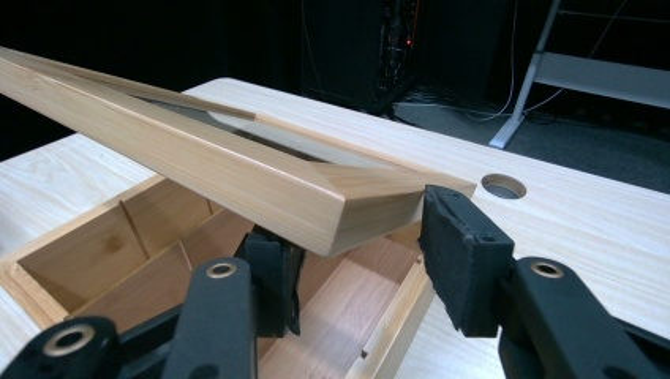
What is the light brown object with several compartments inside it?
It is a wooden box with dividers.

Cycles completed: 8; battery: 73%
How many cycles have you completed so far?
8 cycles

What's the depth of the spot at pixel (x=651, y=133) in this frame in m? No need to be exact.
around 1.9 m

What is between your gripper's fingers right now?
The corner of a lid

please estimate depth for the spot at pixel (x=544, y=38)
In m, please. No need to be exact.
around 1.7 m

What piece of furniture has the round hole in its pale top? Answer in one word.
Table

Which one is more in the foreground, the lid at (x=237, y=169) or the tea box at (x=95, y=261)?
the lid

